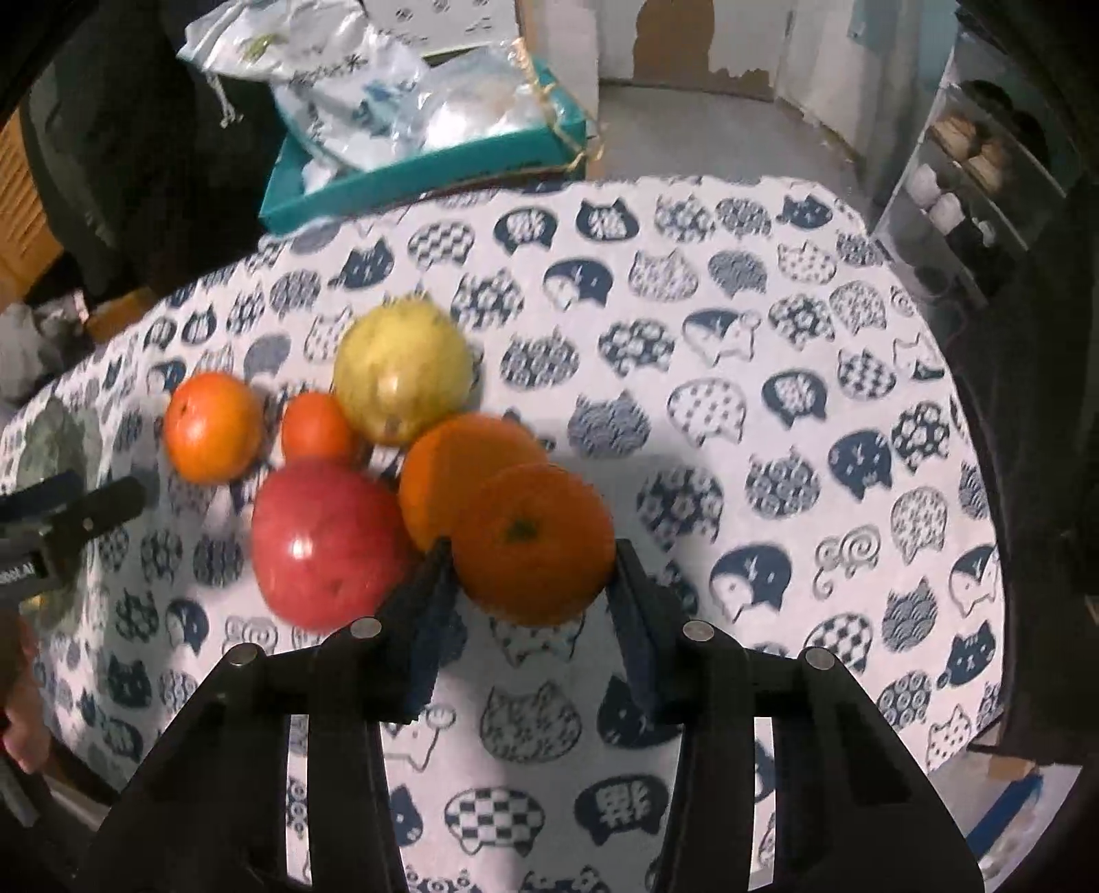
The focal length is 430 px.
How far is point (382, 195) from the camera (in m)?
0.349
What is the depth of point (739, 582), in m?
0.165
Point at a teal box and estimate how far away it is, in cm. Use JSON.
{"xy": [509, 153], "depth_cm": 34.1}
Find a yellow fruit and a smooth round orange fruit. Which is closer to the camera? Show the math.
Yellow fruit: pixel (402, 373), depth ≈ 15.6 cm
Smooth round orange fruit: pixel (532, 544), depth ≈ 9.4 cm
Comparison: 9.4 < 15.6
Answer: smooth round orange fruit
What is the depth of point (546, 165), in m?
0.361
